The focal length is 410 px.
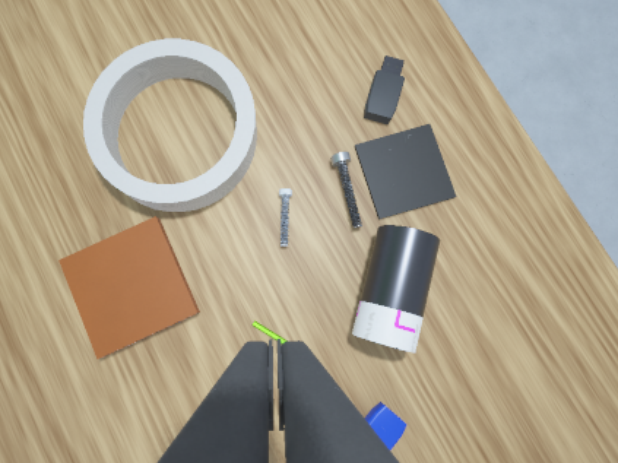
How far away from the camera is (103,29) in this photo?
252 mm

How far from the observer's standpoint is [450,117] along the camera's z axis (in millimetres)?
262

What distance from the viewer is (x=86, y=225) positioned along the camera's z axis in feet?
0.761

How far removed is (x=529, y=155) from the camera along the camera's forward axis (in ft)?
0.861

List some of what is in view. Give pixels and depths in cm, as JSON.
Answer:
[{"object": "battery", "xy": [396, 287], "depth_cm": 21.0}, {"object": "bolt", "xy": [284, 215], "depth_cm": 23.8}, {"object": "USB stick", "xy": [384, 91], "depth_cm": 25.0}, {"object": "tile", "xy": [129, 287], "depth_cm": 22.0}]

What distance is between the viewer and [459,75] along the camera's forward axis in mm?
267

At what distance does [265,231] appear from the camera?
24.1 centimetres

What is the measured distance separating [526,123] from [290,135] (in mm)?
1081

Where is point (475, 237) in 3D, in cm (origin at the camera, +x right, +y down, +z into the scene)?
(9.5, 0.4, 25.1)

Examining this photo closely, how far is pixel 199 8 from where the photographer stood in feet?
0.854

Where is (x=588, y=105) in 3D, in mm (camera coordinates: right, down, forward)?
(717, -326, 1165)

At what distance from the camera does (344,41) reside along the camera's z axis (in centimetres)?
26.5

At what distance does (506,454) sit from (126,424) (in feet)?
0.689
